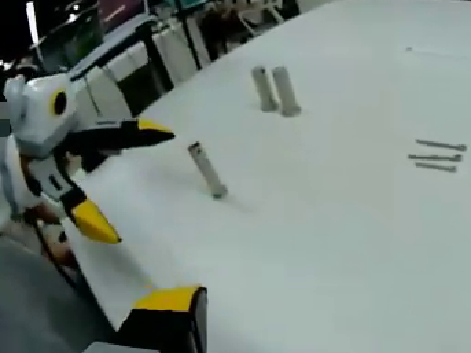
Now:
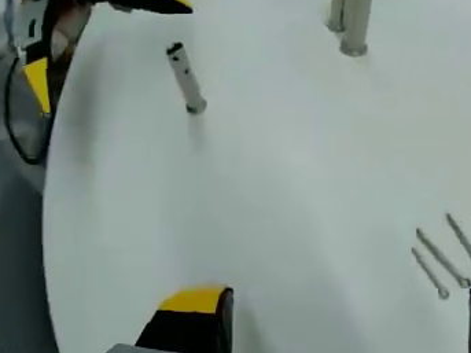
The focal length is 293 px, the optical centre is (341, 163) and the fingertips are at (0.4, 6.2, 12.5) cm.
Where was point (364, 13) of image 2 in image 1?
[287, 83]
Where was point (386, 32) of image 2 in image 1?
[307, 92]
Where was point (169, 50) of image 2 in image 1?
[193, 146]
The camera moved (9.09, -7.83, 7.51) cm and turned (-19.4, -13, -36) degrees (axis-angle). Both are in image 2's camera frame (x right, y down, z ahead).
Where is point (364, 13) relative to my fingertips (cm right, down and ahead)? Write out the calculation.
Match in image 1: (287, 83)
Lens distortion: noticeable, but triangulation still works here
With the camera's turn undone = (287, 83) rotated by (19.4, 13, 36) degrees = (449, -32)
Parallax in x = 449 - 364 = 85 px
Pixels from centre = 449 - 341 = 108 px
Depth = (focal length × move right - pixels from centre × move ahead) / parallax = (293 × 9.09 - 108 × 7.51) / 85 = (2663.37 - 811.08) / 85 = 1852.29 / 85 = 21.8 cm
Right of the camera ≈ 1.9 cm
Down from the camera ≈ -12.4 cm
From the fingertips = (right, down, depth) - fingertips = (1.9, -12.4, 21.8) - (0.4, 6.2, 12.5) = (1.5, -18.6, 9.3) cm
Between the fingers? no
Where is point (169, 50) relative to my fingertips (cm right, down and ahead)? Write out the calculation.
Match in image 1: (193, 146)
Lens distortion: too large to triangulate
Depth ≈ 16.2 cm
Right of the camera ≈ -11.6 cm
Down from the camera ≈ -7.7 cm
From the fingertips = (right, down, depth) - fingertips = (-11.6, -7.7, 16.2) - (0.4, 6.2, 12.5) = (-12.0, -13.9, 3.7) cm
Between the fingers? no
